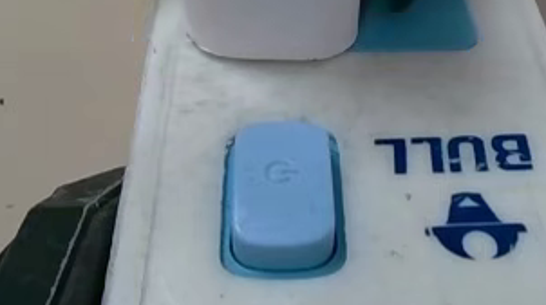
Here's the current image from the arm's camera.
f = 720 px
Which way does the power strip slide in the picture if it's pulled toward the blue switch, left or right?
left
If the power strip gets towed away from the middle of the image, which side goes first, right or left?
right
